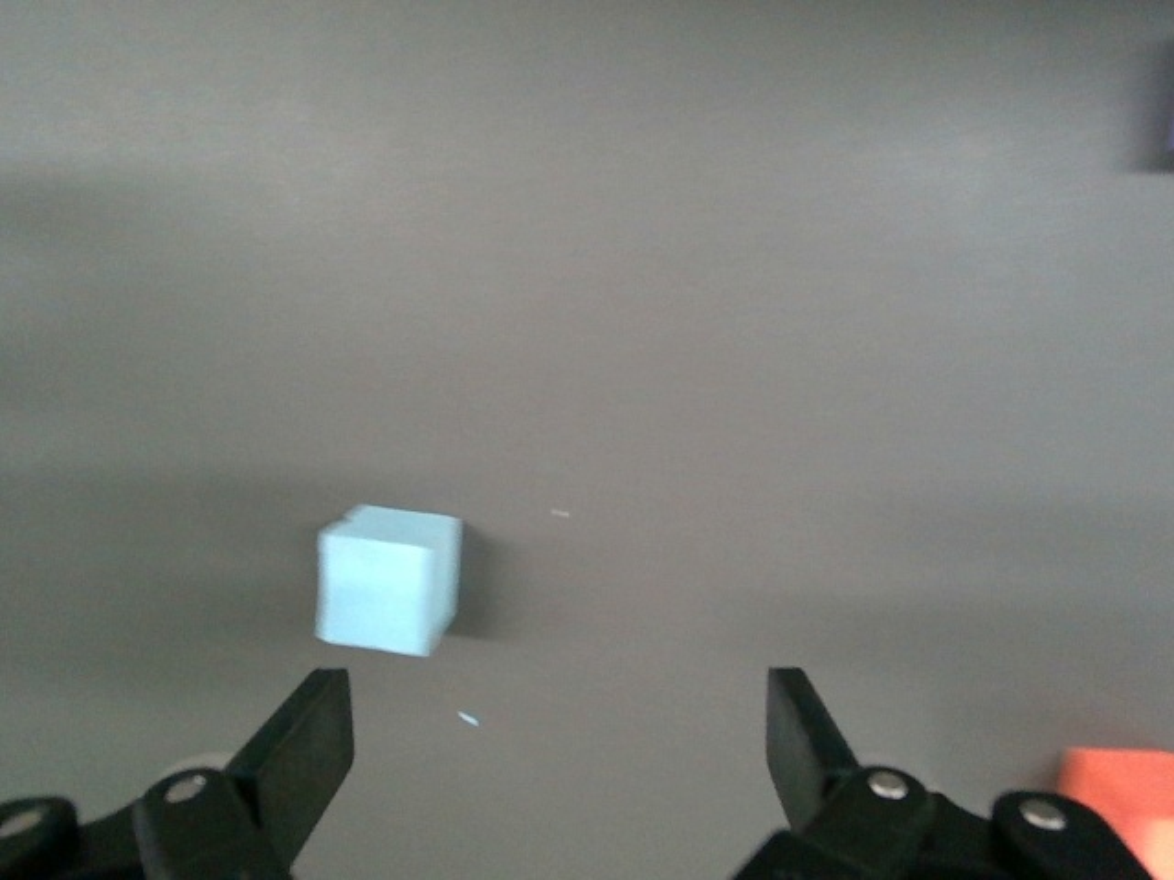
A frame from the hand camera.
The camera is 40.8 cm above the table.
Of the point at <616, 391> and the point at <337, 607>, the point at <337, 607> is higher.
